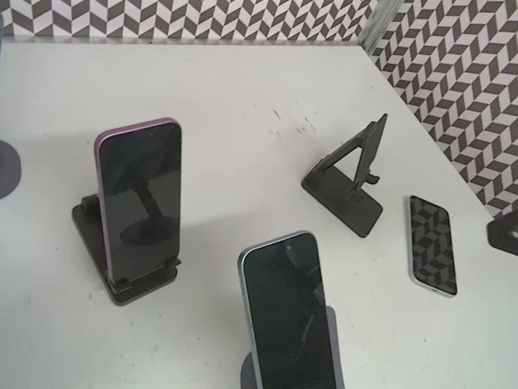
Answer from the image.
Of the two sideways gaps around the purple-edged phone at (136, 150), is the gap to the left border the larger one?
A. yes
B. no
B
When adding a border on one side to centre the purple-edged phone, which side is left without a border, right or left?
A. left
B. right
B
